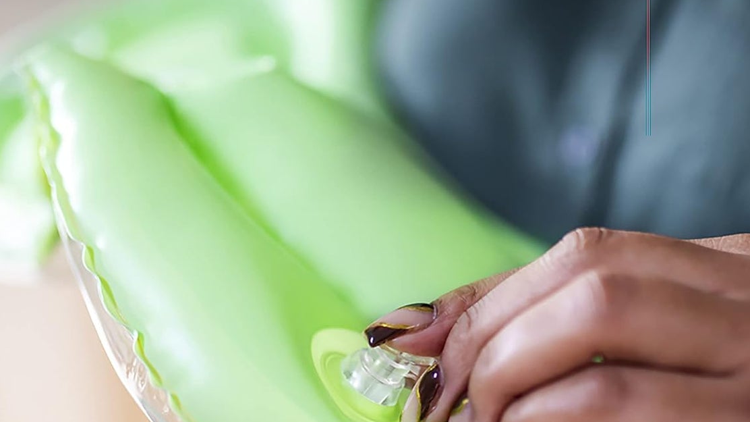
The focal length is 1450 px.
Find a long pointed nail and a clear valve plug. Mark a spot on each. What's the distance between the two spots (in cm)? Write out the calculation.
Long pointed nail: pixel (400, 322), depth: about 30.4 cm
Clear valve plug: pixel (383, 373), depth: about 31.0 cm
Difference in the image plane: about 1.1 cm
Depth difference = 31.0 - 30.4 = 0.6 cm
Straight-line distance = sqrt(difference in the image plane^2 + depth difference^2) = sqrt(1.1^2 + 0.6^2) = 1.3 cm
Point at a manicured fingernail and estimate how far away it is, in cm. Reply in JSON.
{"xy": [421, 398], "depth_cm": 30.0}
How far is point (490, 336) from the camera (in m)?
0.286
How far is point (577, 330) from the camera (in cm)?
27.0
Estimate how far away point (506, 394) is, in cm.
28.3
